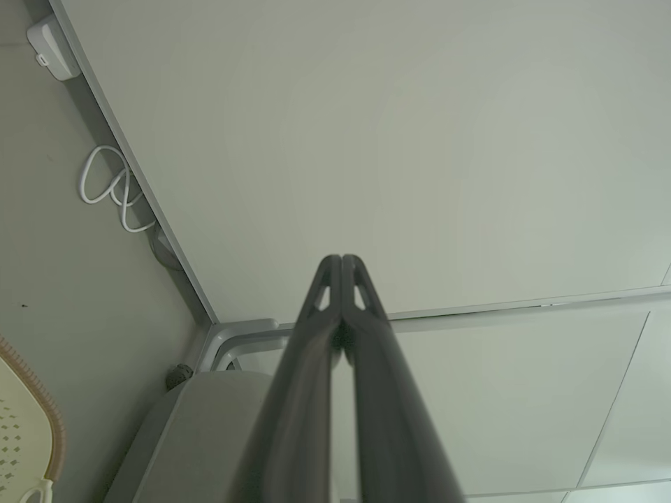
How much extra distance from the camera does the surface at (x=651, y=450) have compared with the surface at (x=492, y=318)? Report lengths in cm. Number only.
31.7
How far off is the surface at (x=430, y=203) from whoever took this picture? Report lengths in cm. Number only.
71.6
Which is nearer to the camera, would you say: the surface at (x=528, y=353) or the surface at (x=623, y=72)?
surface at (x=623, y=72)
